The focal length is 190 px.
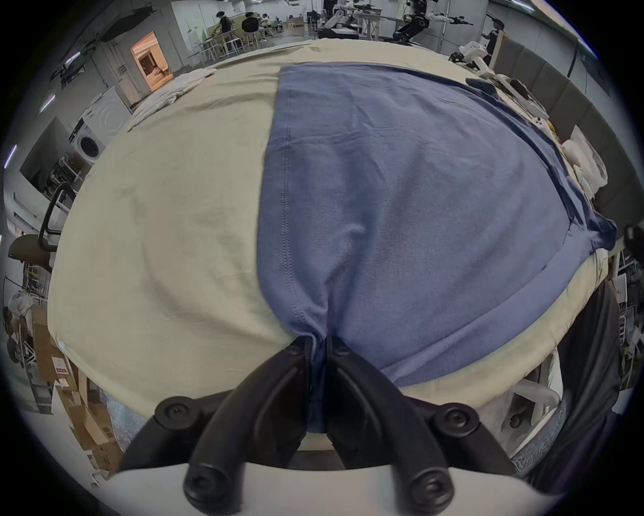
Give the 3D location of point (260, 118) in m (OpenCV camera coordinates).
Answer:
(-0.070, -0.158, 0.169)

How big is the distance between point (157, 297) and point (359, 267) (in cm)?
18.7

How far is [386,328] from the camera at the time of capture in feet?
0.43

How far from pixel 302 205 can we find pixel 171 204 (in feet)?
0.41

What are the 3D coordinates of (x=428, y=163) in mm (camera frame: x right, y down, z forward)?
(120, -109, 177)

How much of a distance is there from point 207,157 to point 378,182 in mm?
174

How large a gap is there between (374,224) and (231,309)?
0.13 m

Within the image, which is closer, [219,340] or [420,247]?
[219,340]

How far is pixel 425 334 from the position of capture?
13.2 centimetres

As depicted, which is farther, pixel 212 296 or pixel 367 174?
pixel 367 174

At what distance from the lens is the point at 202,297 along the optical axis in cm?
13.7

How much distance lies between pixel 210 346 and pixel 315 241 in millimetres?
122

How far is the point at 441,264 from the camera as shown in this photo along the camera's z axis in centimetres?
15.0

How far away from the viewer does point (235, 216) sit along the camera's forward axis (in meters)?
0.16

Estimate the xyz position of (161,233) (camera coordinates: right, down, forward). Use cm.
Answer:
(-14.4, -2.3, 12.9)

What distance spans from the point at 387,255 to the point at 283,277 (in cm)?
8.4

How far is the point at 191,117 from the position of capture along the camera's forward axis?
0.20 metres

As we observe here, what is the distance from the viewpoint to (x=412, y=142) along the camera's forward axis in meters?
0.18

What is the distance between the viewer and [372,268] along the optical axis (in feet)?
0.47

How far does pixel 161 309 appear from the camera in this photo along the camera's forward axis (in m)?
0.13
